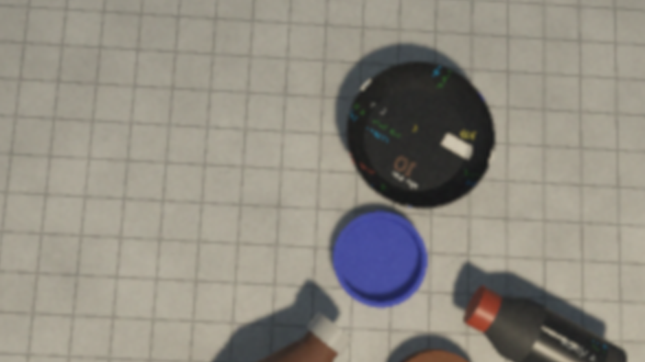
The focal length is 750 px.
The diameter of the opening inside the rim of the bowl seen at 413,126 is 10.6 cm.
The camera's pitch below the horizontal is 82°.
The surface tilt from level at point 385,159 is 1°.
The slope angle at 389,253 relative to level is 0°.
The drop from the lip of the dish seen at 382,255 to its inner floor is 1.0 cm.
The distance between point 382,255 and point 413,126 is 9.9 cm.
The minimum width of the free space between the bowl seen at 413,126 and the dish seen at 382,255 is 1.1 cm.
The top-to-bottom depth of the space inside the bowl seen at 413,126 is 2.1 cm.
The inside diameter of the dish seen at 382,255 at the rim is 6.1 cm.
